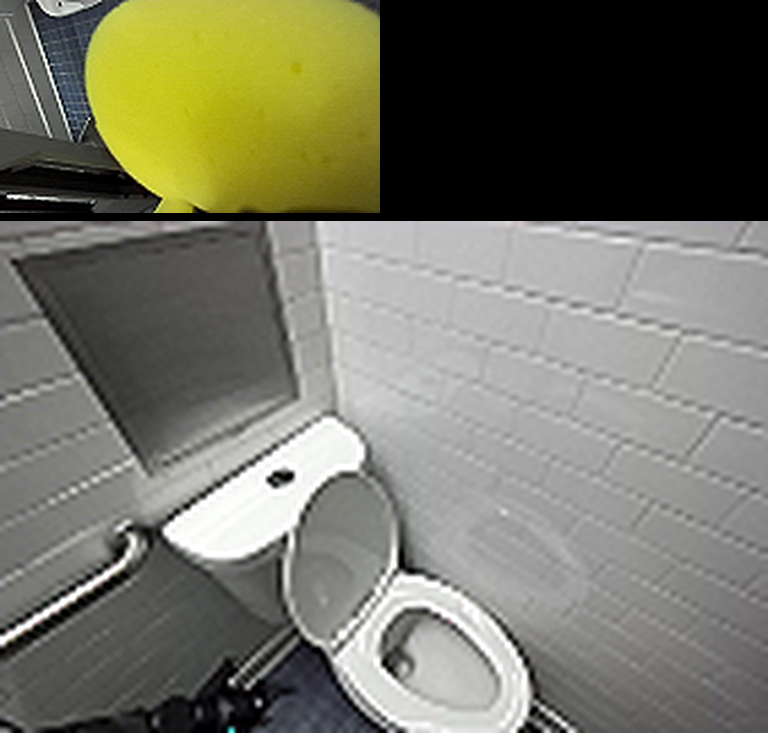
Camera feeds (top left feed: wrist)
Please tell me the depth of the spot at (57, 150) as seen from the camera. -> 0.280 m
